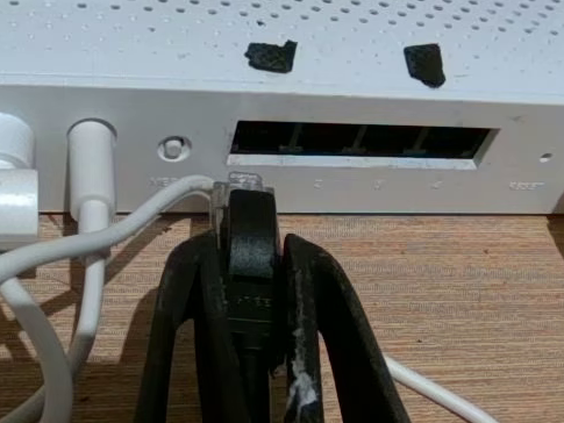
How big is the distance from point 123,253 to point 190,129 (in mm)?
29

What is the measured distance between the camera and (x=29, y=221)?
0.120 meters

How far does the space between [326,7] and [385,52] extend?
0.016 m

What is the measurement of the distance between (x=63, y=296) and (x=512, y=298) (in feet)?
0.312

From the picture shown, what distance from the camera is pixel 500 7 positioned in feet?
0.576

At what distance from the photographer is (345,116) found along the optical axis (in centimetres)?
14.9

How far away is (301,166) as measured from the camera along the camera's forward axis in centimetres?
15.8

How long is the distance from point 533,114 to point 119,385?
9.7cm

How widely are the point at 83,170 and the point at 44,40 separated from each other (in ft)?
0.082

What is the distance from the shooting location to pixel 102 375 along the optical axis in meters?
0.131

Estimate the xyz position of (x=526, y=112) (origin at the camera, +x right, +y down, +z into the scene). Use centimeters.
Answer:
(4.7, -1.9, 15.9)

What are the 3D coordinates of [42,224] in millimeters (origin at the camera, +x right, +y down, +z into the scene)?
(-49, 3, 151)

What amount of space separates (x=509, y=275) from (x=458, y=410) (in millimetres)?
40

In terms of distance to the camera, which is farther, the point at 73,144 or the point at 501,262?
the point at 501,262

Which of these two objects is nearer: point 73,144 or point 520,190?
point 73,144

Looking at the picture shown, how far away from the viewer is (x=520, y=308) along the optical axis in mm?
167

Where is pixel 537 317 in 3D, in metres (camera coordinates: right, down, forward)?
(0.053, 0.023, 0.166)

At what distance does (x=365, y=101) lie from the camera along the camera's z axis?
14.7 centimetres

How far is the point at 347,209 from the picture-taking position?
17.1 cm

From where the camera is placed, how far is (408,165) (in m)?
0.165
